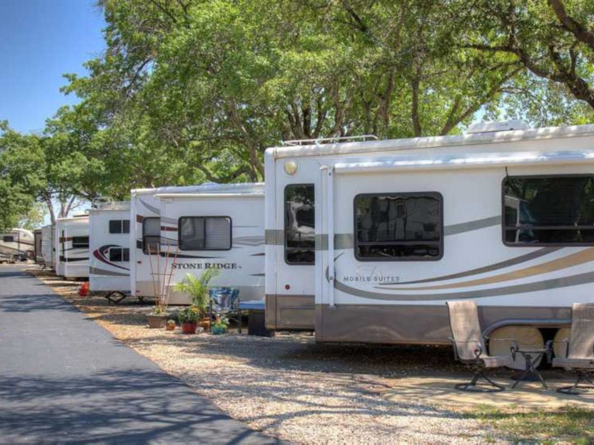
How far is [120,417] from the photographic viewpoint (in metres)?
6.33

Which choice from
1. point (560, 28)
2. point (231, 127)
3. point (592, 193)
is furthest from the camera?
point (231, 127)

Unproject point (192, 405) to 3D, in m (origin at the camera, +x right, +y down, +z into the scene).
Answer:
(-1.02, 1.78, 6.80)

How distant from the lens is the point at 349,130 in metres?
21.1

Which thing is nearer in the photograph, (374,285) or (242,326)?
(374,285)

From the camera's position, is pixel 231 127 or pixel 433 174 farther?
pixel 231 127

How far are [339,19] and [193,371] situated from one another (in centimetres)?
880

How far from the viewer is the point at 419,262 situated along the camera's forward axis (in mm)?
8614

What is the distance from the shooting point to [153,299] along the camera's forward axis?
58.2 ft

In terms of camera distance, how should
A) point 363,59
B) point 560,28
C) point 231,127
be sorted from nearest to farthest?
point 560,28 → point 363,59 → point 231,127

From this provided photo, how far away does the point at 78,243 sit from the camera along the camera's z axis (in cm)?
2644

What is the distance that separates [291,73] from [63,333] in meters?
6.91

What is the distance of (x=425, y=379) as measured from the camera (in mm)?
8442

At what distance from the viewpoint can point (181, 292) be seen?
14.5 metres

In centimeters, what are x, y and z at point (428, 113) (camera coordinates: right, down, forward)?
(362, -302, 1929)

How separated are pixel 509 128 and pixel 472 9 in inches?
130

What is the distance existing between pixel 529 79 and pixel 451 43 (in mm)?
5999

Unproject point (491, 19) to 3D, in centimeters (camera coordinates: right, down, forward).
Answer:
(313, -327, 1128)

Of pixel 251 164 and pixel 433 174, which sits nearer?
pixel 433 174

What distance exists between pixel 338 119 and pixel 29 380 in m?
12.2

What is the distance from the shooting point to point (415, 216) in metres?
8.69

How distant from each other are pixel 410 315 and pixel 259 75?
9.30 meters

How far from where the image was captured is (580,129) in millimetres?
8298
